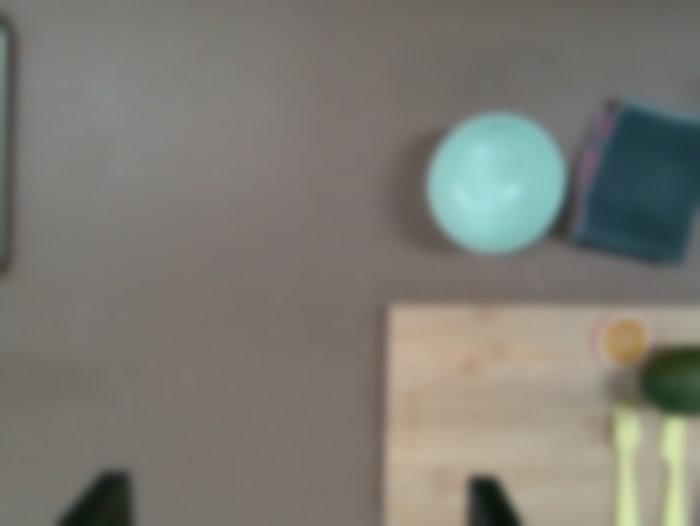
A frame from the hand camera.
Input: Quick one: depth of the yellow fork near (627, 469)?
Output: The z-distance from the camera to the yellow fork near (627, 469) is 0.577 metres.
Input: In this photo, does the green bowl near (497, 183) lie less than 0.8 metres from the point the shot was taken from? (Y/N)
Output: Y.
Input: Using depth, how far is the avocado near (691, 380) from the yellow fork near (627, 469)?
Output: The segment joining the avocado near (691, 380) and the yellow fork near (627, 469) has a length of 0.126 metres.
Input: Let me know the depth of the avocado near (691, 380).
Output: From the lens, the avocado near (691, 380) is about 0.511 metres away.
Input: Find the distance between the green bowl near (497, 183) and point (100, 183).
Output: From the green bowl near (497, 183) to point (100, 183) it is 0.381 metres.
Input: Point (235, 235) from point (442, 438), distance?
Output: Measured in 3D, the distance from point (235, 235) to point (442, 438) is 0.293 metres.
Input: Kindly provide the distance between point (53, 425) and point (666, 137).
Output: The straight-line distance between point (53, 425) and point (666, 137) is 0.674 metres.
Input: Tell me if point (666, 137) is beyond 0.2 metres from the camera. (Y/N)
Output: Y.
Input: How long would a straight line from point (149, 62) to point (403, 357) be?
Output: The vector from point (149, 62) to point (403, 357) has a length of 0.372 metres.
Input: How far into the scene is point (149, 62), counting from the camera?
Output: The camera depth at point (149, 62) is 0.538 metres.
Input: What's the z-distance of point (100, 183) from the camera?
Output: From the viewpoint of this photo, point (100, 183) is 0.552 metres away.
